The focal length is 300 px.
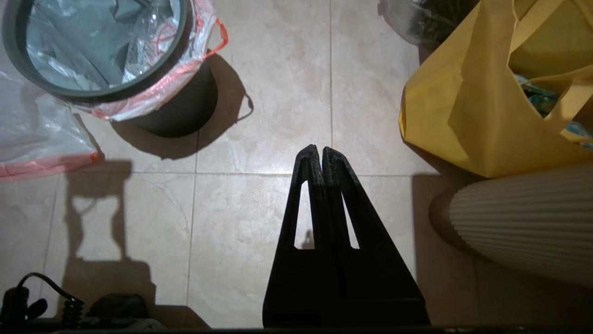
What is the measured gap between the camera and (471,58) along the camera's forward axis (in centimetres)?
48.0

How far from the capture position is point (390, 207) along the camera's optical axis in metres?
0.655

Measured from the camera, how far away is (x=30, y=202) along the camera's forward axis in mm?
650

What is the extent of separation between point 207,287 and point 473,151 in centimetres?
58.7

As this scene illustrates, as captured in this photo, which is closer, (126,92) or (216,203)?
(126,92)

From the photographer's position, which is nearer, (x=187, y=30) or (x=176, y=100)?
(x=187, y=30)

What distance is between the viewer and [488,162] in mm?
518

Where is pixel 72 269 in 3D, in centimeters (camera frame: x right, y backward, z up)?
(-47.5, -62.7, -21.9)

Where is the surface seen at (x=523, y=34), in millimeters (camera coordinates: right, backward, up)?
(331, -431, 192)

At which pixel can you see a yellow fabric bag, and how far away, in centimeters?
(467, 102), 51.6 centimeters

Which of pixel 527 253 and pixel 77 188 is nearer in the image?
pixel 527 253

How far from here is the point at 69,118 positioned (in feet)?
2.111

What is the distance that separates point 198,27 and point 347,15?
42.4cm

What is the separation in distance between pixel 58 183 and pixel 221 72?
441 millimetres

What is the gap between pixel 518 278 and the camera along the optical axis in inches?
24.92

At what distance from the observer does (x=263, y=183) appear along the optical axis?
26.10 inches

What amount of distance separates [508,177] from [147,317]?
713 millimetres

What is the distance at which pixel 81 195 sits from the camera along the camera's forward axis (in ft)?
2.148
